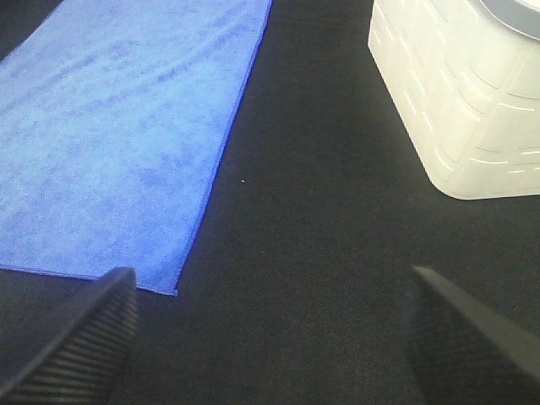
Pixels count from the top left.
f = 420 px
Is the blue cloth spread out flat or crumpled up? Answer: Spread out flat
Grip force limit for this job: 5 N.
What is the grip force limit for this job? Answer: 5 N
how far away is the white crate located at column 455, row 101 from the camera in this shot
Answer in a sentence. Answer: The white crate located at column 455, row 101 appears at a camera distance of 38.3 centimeters.
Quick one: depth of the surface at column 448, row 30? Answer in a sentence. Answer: The surface at column 448, row 30 sits 37.5 centimeters from the camera.
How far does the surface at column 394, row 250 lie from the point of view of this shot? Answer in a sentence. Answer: Looking through the camera, the surface at column 394, row 250 is about 41.3 centimeters away.
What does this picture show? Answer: A blue cloth and a white plastic container with a raised grid pattern sit on a black surface, with two dark ribbed gripper fingers blurred in the foreground.
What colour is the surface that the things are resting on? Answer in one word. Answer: Black
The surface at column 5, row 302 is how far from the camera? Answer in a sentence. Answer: From where the picture was taken, the surface at column 5, row 302 is about 37.3 centimeters away.
